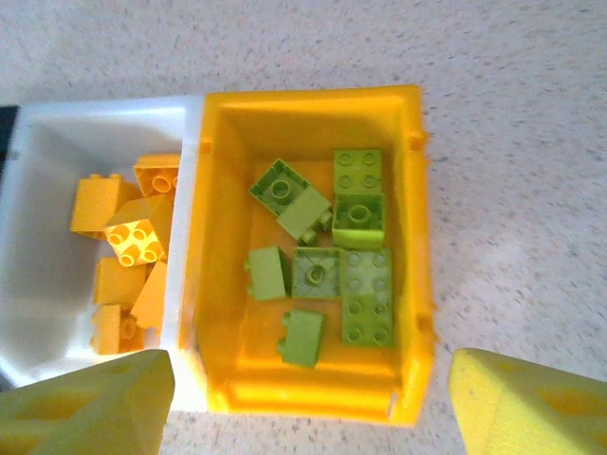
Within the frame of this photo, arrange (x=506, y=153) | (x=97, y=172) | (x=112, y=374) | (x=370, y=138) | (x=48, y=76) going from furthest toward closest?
(x=48, y=76), (x=97, y=172), (x=506, y=153), (x=370, y=138), (x=112, y=374)

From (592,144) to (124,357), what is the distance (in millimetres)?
303

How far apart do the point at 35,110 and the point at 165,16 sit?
0.523 feet

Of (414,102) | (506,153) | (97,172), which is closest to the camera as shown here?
(414,102)

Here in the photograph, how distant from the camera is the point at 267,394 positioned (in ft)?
0.681

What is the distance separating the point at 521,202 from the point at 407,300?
0.130m

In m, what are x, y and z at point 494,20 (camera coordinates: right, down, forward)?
(0.145, -0.162, 0.281)

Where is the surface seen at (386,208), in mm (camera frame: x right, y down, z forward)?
(53, -15, 243)

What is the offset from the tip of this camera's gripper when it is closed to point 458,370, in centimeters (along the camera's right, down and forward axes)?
(3.6, -0.1, -0.4)

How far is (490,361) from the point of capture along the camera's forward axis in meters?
0.080

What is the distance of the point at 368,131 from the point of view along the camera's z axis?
22.4 cm

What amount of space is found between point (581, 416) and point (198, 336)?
15.8 centimetres

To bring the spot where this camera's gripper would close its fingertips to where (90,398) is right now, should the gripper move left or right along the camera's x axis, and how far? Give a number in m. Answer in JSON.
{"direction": "left", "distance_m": 0.041}

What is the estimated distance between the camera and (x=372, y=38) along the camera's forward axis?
29.2cm

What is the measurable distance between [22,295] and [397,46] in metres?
0.309

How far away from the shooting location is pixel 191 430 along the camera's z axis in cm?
24.7

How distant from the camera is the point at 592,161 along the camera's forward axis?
0.248 m

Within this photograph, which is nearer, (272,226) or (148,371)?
(148,371)

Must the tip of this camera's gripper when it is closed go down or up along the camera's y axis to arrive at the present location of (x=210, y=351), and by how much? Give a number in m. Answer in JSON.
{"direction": "down", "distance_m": 0.028}

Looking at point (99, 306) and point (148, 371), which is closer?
point (148, 371)

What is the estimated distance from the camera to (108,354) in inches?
9.18

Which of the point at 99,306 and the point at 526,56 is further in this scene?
the point at 526,56

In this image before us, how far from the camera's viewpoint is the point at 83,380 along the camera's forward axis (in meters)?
0.073

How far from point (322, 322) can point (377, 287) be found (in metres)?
0.042

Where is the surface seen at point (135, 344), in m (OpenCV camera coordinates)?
(-0.115, 0.077, 0.249)

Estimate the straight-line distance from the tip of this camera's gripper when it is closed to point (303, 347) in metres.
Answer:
0.126

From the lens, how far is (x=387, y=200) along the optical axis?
245 millimetres
